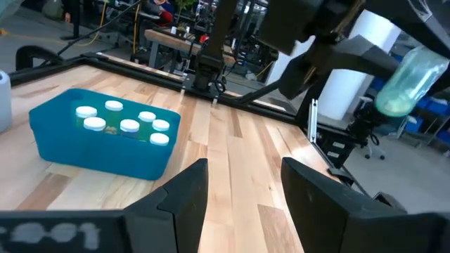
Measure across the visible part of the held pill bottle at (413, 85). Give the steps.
Physical size ~ 2.9 cm
Edge pixels: (395, 72), (425, 94)
Size in pixels = sqrt((425 - 395)**2 + (94 - 72)**2) = 37 px
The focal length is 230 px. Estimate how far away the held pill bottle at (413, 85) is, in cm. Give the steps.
Distance from the camera = focal length * physical size / size in pixels = 230 * 2.9 / 37 = 18.0 cm
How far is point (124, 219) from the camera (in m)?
0.036
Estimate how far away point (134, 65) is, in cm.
83.2
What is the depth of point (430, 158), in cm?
410.8
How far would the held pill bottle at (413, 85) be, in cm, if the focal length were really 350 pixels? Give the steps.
Distance from the camera = focal length * physical size / size in pixels = 350 * 2.9 / 37 = 27.4 cm
